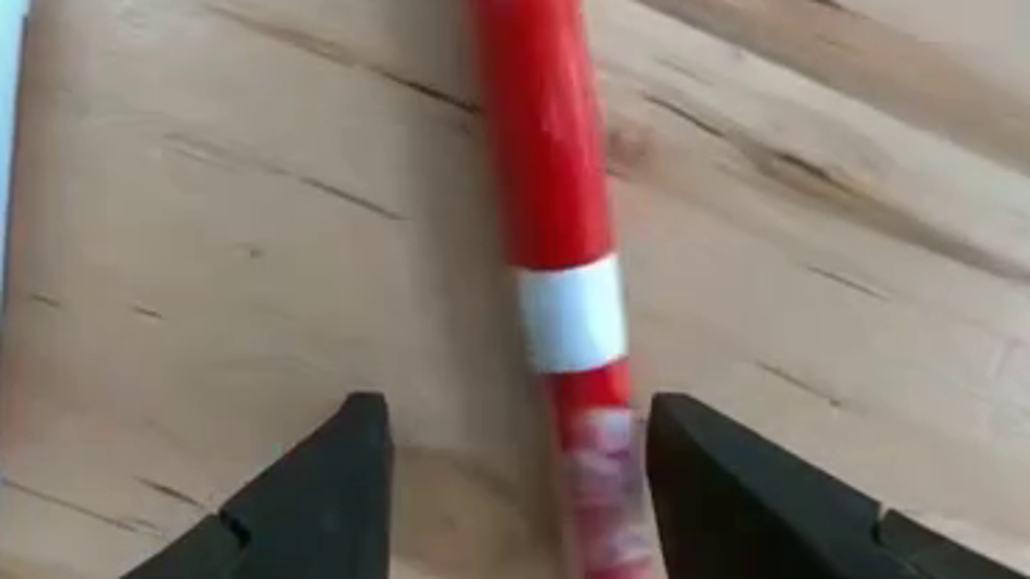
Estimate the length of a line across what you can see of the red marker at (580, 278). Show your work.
Physical span ≈ 1.1 cm
Endpoints: (520, 287), (619, 273)
Span in the image = √((619 - 520)² + (287 - 273)²) = 100 px
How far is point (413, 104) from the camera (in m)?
0.09
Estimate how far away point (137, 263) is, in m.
0.09
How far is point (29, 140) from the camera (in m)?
0.09
